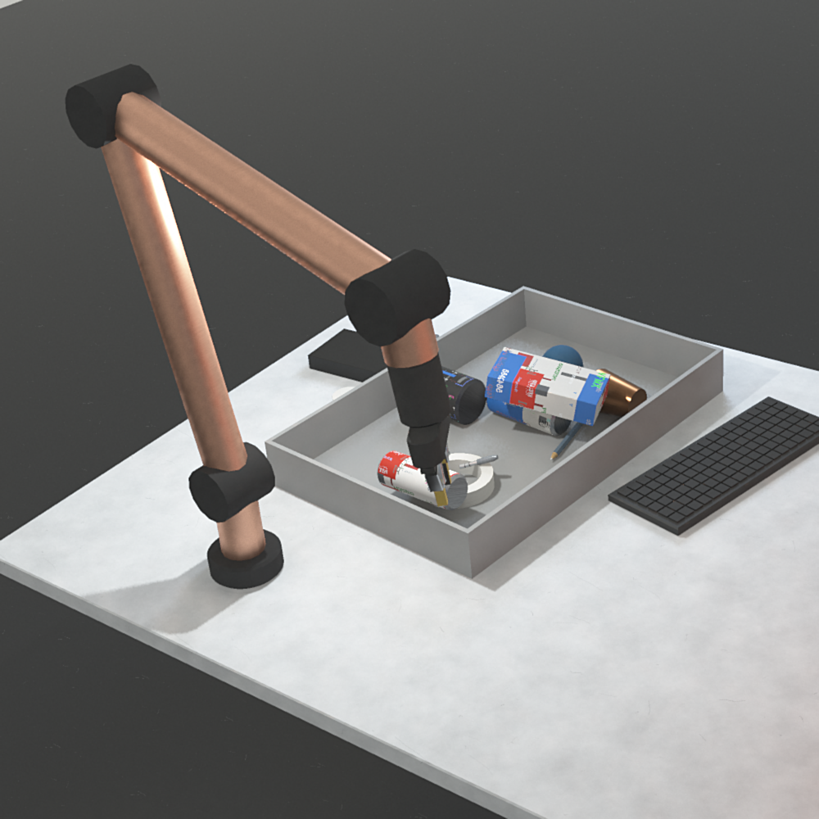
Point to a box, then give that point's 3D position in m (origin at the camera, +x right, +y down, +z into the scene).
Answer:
[547, 386], at (0.204, -0.034, 2.348)

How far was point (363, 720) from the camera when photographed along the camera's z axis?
6.274ft

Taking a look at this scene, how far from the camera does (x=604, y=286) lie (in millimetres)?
4187

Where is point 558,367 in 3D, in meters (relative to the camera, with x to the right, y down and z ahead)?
(0.225, -0.063, 2.391)

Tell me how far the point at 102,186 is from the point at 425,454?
362.9cm

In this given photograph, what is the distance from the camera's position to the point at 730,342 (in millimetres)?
3866

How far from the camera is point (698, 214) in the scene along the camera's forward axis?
14.812 feet

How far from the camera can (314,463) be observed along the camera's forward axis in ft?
7.477

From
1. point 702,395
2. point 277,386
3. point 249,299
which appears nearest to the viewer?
point 702,395

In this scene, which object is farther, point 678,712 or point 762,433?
point 762,433

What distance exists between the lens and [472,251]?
14.596ft

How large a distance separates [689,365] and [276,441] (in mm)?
667

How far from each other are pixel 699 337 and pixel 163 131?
89.87 inches

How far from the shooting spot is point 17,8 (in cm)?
703.6

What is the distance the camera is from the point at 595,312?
2599 millimetres

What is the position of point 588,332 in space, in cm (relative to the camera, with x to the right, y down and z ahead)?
(29.6, -12.7, 263.1)

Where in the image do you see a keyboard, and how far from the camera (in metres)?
(720, 466), 2.279 metres

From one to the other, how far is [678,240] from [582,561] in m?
2.393

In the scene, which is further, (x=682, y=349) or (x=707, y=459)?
(x=682, y=349)
